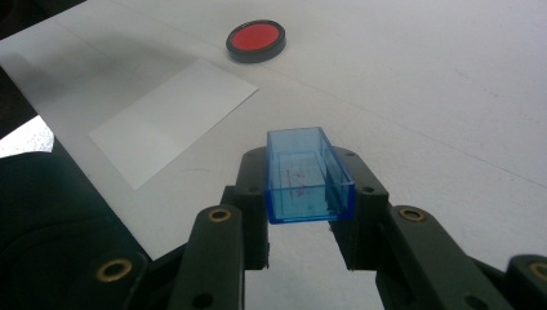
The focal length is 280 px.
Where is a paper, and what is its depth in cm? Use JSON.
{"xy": [149, 133], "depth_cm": 27.1}
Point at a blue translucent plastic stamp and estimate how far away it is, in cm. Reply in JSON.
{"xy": [310, 186], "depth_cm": 7.9}
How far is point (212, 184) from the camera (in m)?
0.223
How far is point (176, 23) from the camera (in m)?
0.396
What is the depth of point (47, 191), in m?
0.245
